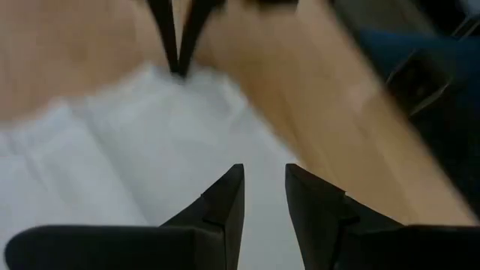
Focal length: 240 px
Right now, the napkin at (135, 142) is 5.0 inches from the gripper tips.
